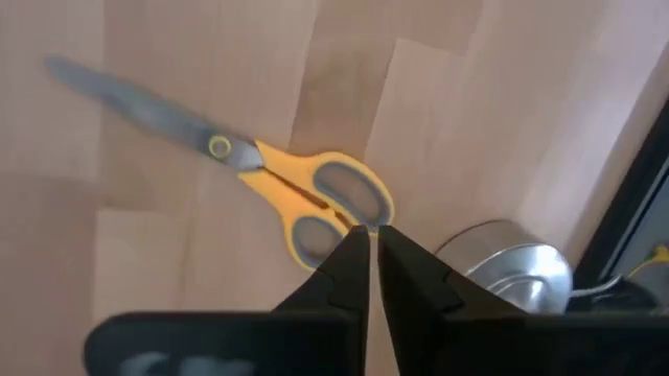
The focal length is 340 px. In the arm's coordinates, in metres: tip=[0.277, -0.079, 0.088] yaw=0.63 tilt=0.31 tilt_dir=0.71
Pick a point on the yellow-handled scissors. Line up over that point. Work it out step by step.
Yellow-handled scissors: pixel (303, 194)
Spot straight below the gripper: (303, 168)
Error right in the picture ~ 0.000 m
Error up in the picture ~ -0.017 m
Picture right, in the arm's axes = (cos(yaw), sin(yaw)) = (cos(0.63), sin(0.63)) = (0.808, 0.589)
Picture up, in the arm's axes = (-sin(yaw), cos(yaw)) = (-0.589, 0.808)
Move = error right * picture right + error up * picture up = 0.000 * (0.808, 0.589) + (-0.017) * (-0.589, 0.808) = (0.010, -0.014) m
Target = tip + move = (0.277, -0.079) + (0.010, -0.014) = (0.287, -0.093) m
Length of the move = sqrt(0.010**2 + (-0.014)**2) = 0.017 m
Lined up to begin with (within 0.02 m)? 0.017 < 0.02, so yes
